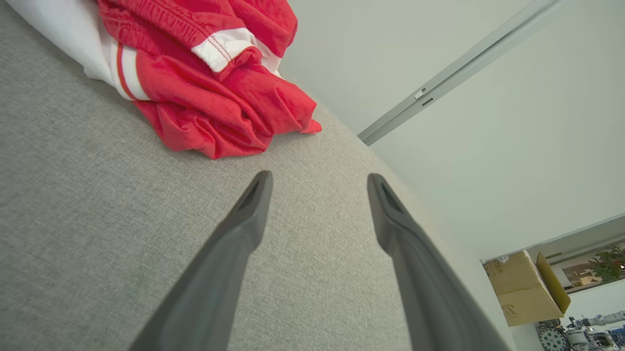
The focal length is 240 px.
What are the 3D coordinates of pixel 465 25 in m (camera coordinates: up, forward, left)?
(0.339, 0.547, -0.362)

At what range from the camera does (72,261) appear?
111 millimetres

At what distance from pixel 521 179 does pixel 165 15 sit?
3.504ft

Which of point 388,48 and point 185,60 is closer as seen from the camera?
point 185,60

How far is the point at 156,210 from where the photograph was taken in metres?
0.146

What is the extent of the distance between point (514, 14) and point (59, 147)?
31.43 inches

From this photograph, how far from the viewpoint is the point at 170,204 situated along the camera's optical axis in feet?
0.505

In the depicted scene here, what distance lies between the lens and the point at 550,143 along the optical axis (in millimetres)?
709

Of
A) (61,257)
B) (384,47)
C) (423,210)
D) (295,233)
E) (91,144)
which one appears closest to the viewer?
(61,257)

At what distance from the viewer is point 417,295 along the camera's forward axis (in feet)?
0.212

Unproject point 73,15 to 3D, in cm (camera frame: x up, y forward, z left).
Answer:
(9.6, 13.8, 14.9)

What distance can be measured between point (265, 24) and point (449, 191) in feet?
2.981

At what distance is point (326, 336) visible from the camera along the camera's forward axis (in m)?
0.186

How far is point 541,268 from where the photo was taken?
114.5 cm

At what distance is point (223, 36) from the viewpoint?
0.168 m

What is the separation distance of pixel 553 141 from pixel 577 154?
10.9 cm

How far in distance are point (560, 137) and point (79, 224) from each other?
1.059 metres

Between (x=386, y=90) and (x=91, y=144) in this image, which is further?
(x=386, y=90)

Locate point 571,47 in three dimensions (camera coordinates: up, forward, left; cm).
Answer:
(29.8, 54.2, -63.7)

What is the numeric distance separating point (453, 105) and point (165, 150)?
2.468ft

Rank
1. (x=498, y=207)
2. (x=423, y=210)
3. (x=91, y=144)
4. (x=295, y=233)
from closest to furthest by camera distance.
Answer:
(x=91, y=144)
(x=295, y=233)
(x=423, y=210)
(x=498, y=207)

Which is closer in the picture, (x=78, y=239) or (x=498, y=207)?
(x=78, y=239)

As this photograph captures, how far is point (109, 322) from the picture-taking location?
110 mm
